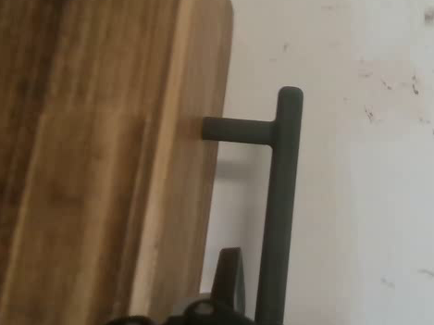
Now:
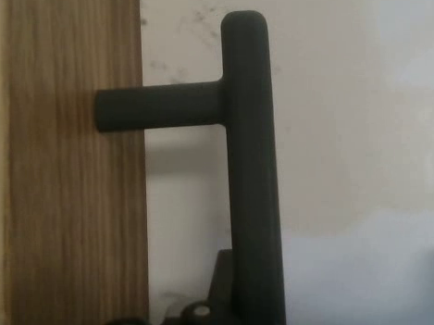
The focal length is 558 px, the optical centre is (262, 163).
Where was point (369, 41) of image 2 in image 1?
out of view
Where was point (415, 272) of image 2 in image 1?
out of view
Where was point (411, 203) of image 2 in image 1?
out of view
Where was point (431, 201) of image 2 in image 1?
out of view
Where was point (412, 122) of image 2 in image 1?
out of view
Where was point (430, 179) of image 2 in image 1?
out of view
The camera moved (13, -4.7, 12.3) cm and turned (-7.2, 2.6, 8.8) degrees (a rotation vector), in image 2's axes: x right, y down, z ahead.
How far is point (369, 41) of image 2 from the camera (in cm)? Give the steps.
Match in image 1: out of view, so can't triangulate
Estimated depth ≈ 24.3 cm
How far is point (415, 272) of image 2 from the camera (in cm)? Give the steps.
Match in image 1: out of view, so can't triangulate
Estimated depth ≈ 22.9 cm
